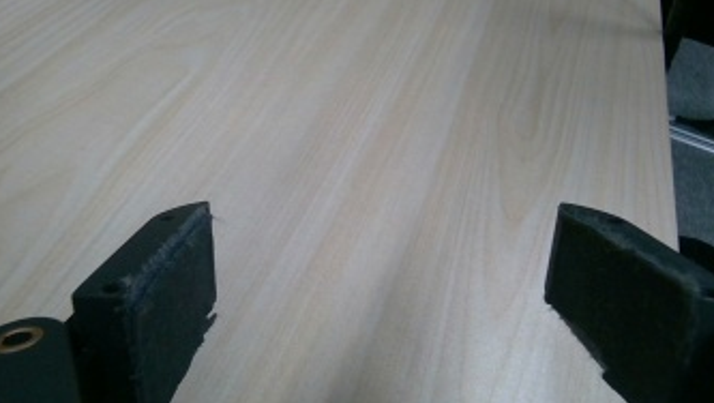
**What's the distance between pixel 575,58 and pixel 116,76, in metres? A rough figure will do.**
0.25

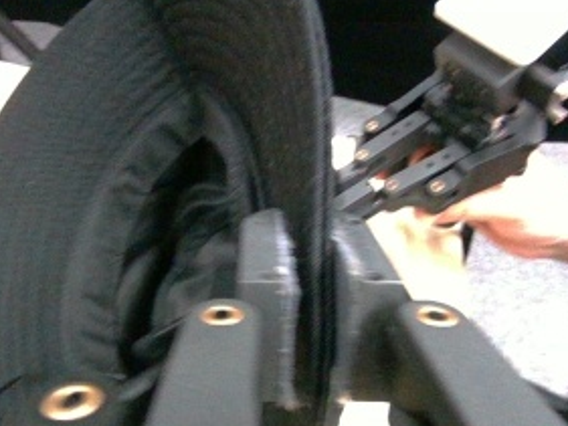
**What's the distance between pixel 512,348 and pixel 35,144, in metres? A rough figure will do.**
1.18

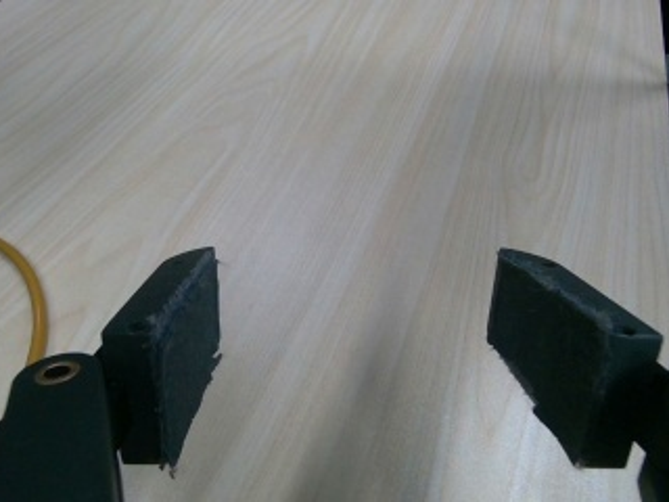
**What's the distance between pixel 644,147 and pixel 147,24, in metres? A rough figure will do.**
0.34

